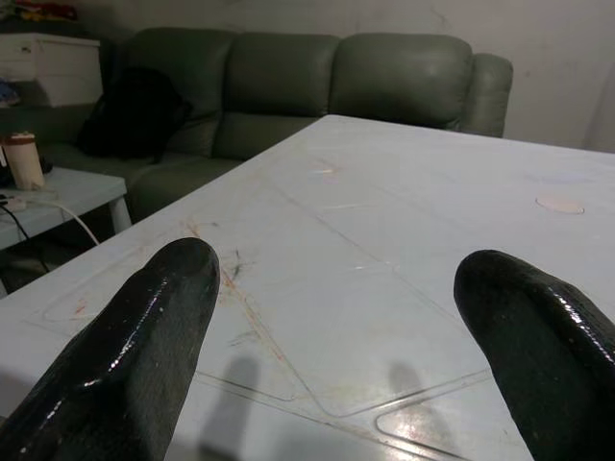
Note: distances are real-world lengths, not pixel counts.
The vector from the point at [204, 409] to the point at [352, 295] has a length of 0.126 m.
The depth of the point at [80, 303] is 0.244 m.
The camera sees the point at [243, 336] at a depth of 0.227 m.
